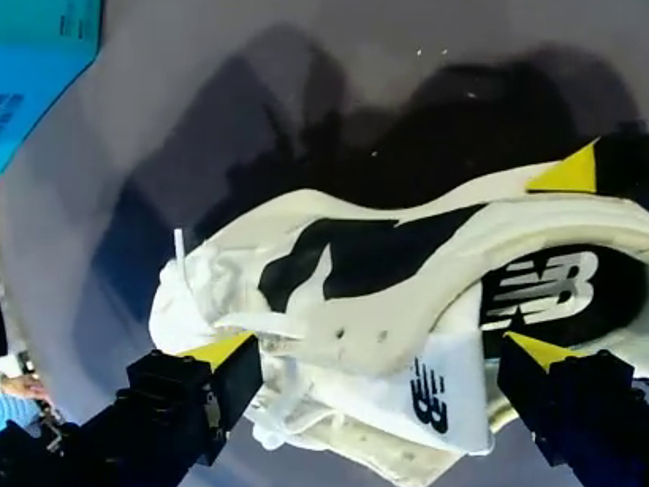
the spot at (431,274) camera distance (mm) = 93
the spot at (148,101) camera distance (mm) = 208
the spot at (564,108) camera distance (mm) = 134
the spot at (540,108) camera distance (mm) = 139
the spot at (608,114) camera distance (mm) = 125
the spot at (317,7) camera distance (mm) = 157
